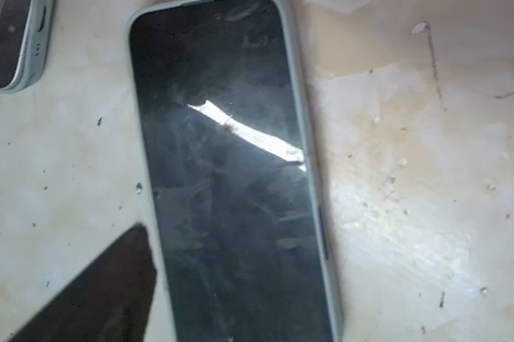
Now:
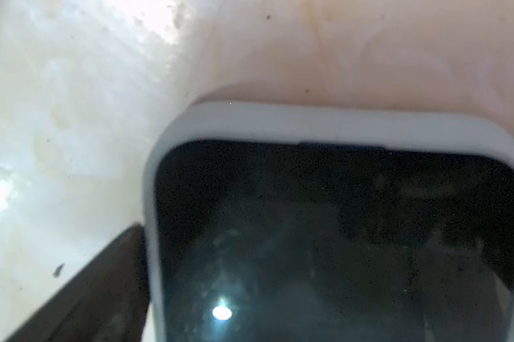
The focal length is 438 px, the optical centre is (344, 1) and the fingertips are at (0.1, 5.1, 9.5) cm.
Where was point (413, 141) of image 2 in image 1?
out of view
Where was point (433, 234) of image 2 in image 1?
[244, 38]
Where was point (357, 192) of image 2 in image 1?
[208, 24]
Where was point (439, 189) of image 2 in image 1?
[241, 14]
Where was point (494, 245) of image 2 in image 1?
[273, 38]
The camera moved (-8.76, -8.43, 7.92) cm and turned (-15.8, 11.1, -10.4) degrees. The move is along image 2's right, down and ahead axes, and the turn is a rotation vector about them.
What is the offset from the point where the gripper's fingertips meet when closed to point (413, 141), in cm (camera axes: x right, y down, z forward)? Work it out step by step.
In image 1: out of view, so can't triangulate
Depth by eye: about 8.0 cm
Right of the camera = (x - centre x) * depth / focal length = (413 - 344) * 8.0 / 438 = 1.3 cm
Down from the camera = (y - centre y) * depth / focal length = (141 - 1) * 8.0 / 438 = 2.6 cm
Offset = (right, down, depth) - fingertips = (1.3, 2.6, 8.0) - (0.1, 5.1, 9.5) = (1.2, -2.5, -1.5) cm
Would the fingertips close on that exact spot? no
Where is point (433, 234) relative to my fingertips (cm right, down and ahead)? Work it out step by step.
In image 1: (244, 38)
Lens distortion: small
Corrected for the turn = (244, 38) rotated by (15.8, -11.1, 10.4) degrees = (152, -114)
Disparity in y = -114 - 234 = -348 px
Pixels from centre = -114 - 1 = -115 px
Depth = (focal length * move down - pixels from centre * move ahead) / disparity = (438 * (-8.43) - (-115) * 7.92) / (-348) = (-3692.34 - (-910.8)) / (-348) = -2781.54 / (-348) = 8.0 cm
Right of the camera: about 1.6 cm
Down from the camera: about 4.0 cm
Offset = (right, down, depth) - fingertips = (1.6, 4.0, 8.0) - (0.1, 5.1, 9.5) = (1.5, -1.1, -1.5) cm
Would the fingertips close on that exact spot? maybe
